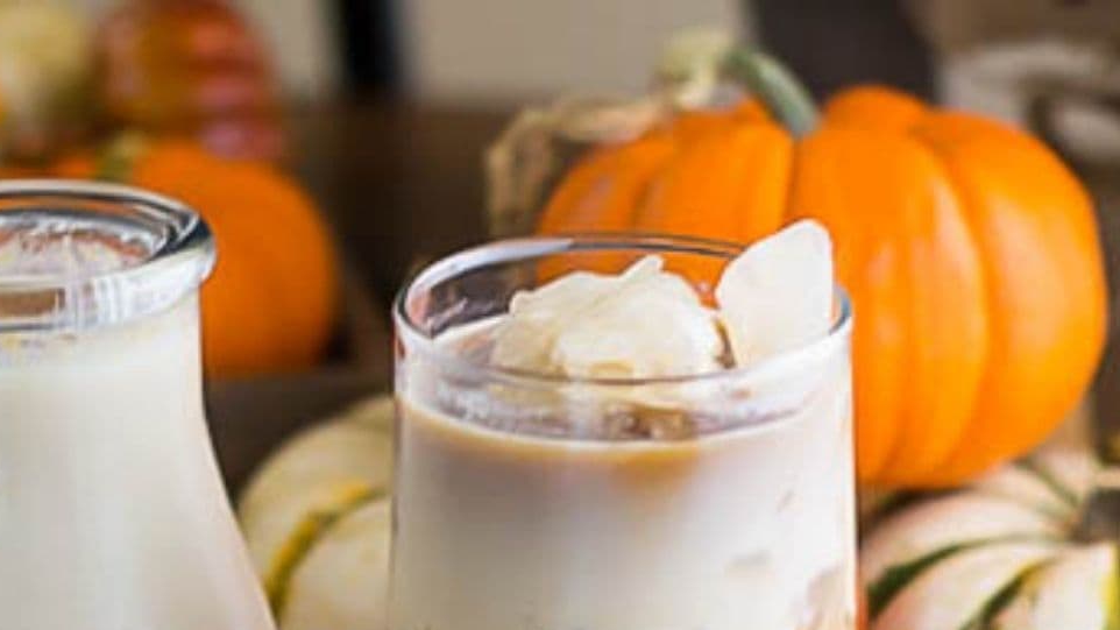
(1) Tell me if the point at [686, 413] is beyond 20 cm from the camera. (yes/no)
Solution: Yes
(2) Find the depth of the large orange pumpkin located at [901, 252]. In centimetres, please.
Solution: About 78.9 cm
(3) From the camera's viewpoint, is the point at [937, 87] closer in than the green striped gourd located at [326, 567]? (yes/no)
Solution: No
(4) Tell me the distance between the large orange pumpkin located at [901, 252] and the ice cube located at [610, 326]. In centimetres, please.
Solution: About 23.1 cm
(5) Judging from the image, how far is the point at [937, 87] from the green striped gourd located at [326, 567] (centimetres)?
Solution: About 29.1 cm
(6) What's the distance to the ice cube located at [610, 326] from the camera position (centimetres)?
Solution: About 56.9 cm
